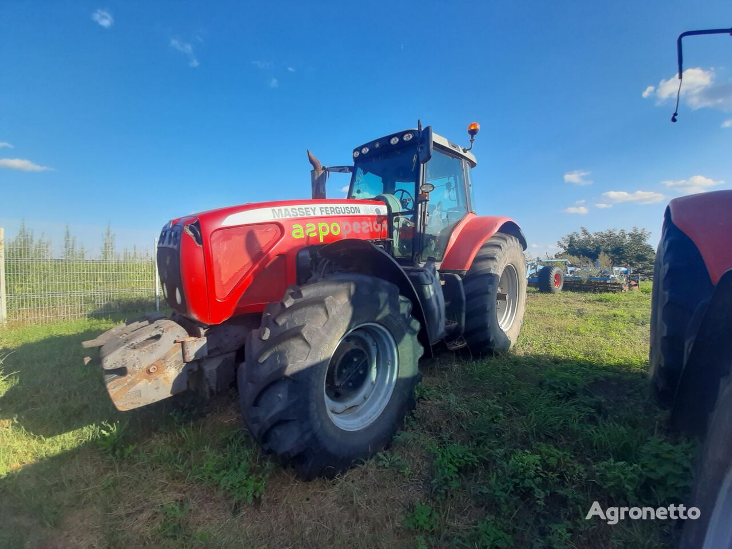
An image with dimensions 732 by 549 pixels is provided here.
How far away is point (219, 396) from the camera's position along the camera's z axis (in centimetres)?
291

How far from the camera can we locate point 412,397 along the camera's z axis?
2.52 metres

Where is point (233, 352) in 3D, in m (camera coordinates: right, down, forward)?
(-0.87, 0.51, 2.44)

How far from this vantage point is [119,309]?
804 centimetres

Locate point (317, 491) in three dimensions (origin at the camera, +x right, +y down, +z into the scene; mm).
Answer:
(-265, 1176, 2016)

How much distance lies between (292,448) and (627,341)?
4.48 m

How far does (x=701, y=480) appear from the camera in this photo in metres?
1.25

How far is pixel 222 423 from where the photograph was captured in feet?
8.61

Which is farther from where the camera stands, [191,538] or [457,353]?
[457,353]

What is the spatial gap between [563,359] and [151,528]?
3.72 meters

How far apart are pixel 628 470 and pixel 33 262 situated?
9464 mm

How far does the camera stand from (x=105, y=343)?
227 cm

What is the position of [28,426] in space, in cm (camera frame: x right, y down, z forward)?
(-248, 112, 274)

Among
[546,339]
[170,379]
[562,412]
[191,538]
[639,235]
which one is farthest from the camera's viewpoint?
[639,235]

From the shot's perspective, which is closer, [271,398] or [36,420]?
[271,398]

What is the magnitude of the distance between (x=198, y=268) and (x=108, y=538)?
1411 millimetres

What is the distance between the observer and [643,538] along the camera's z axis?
1591mm

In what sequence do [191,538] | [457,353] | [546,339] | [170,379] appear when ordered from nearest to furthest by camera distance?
[191,538], [170,379], [457,353], [546,339]

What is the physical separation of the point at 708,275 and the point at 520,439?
140 cm

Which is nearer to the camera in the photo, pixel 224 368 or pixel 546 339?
pixel 224 368

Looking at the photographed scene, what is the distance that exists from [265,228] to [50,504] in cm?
190

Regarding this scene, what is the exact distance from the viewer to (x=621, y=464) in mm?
1917

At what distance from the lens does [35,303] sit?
711 centimetres
